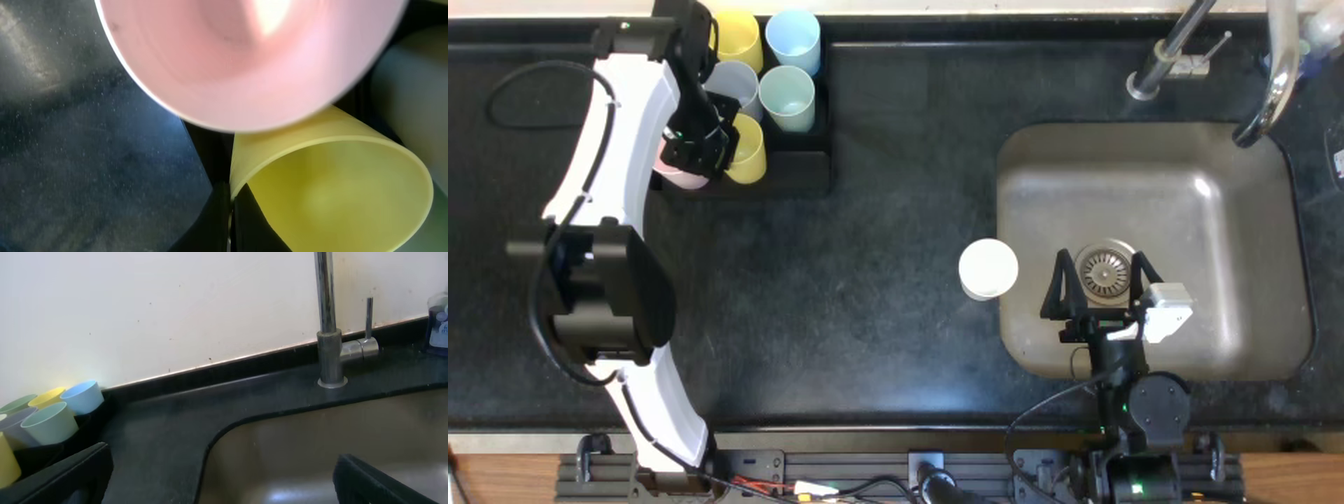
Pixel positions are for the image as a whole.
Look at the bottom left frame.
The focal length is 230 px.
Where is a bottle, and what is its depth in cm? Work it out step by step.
Position in the image: (436, 322)
Endpoints: (436, 295), (436, 353)
Size in pixels = 353 - 295 = 58 px
Physical size ≈ 10.5 cm
Distance from the camera = focal length × physical size / size in pixels = 230 × 10.5 / 58 = 41.6 cm
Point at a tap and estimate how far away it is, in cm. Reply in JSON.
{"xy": [325, 322], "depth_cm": 36.7}
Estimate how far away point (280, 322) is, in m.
0.464
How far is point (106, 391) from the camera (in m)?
0.550
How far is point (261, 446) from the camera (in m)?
0.401
